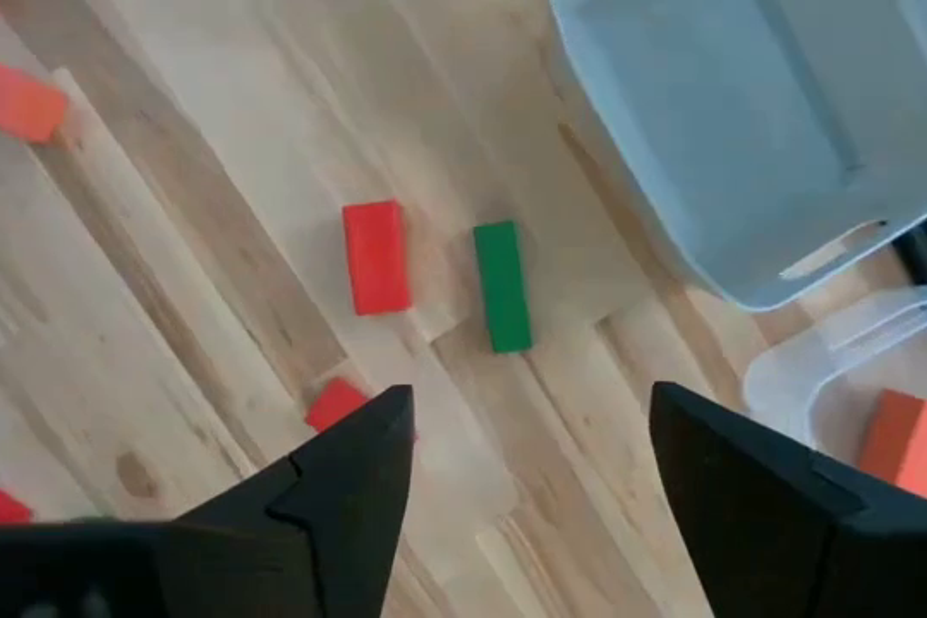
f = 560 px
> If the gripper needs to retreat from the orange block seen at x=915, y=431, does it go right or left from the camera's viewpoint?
left
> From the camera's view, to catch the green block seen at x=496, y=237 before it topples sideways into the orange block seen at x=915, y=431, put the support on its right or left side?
right
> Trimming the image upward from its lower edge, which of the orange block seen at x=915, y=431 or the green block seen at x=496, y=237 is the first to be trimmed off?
the orange block
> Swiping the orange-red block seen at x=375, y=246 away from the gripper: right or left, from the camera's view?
left
